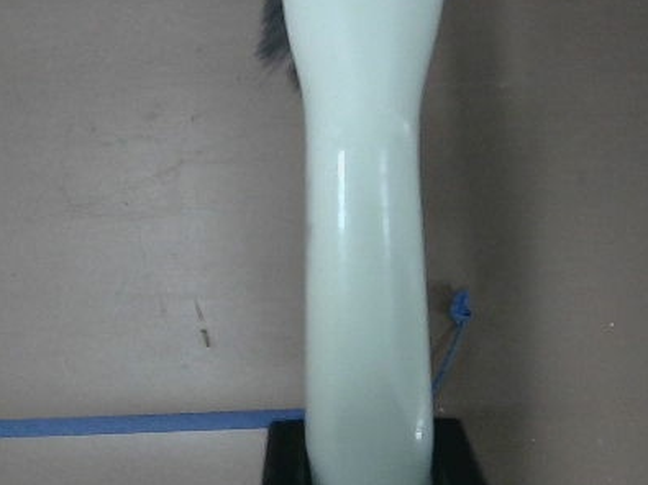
- greater camera distance (the surface at column 476, row 146, the surface at column 365, row 61): The surface at column 476, row 146
- distance from the surface at column 509, row 346 to the surface at column 476, row 146: 10.3 cm
- measured depth of the surface at column 509, row 346: 38.8 cm
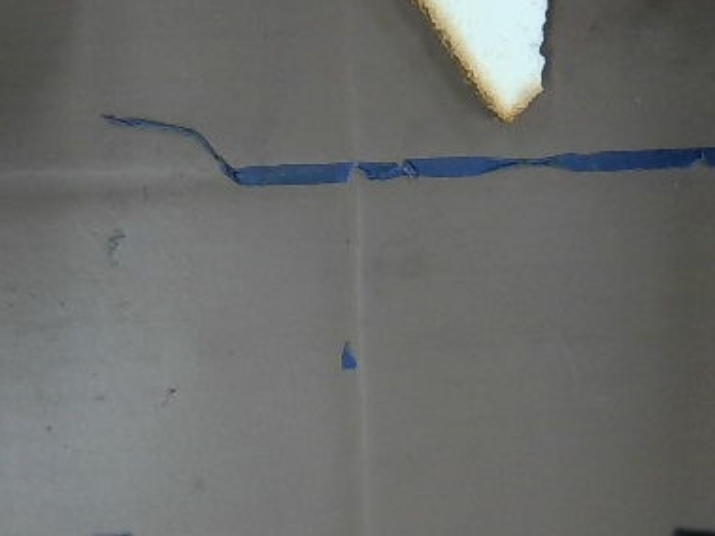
- distance from the surface at column 466, row 170 to the surface at column 168, row 170: 14.9 cm
- measured depth of the surface at column 581, row 346: 45.9 cm
